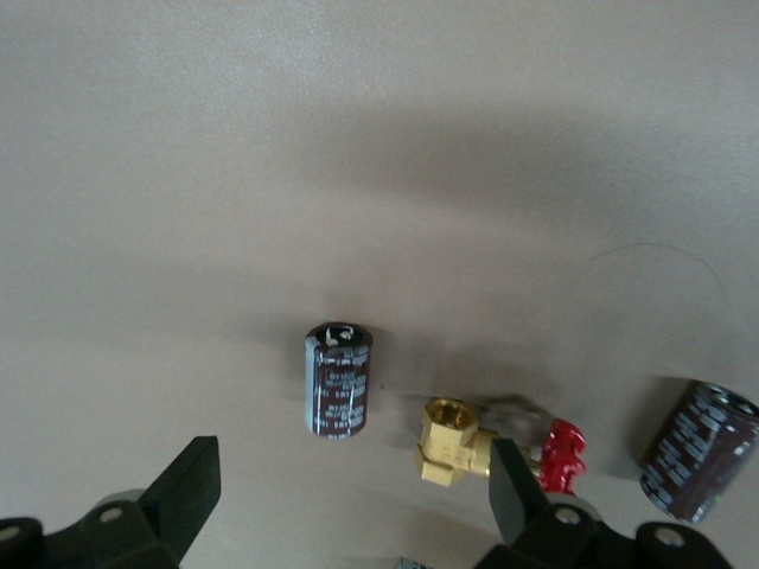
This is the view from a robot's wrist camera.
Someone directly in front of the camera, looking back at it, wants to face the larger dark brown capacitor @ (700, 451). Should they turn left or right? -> left
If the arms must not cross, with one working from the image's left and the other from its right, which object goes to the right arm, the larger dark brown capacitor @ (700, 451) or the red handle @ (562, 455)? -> the larger dark brown capacitor
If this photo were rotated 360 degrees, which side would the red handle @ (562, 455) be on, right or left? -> right
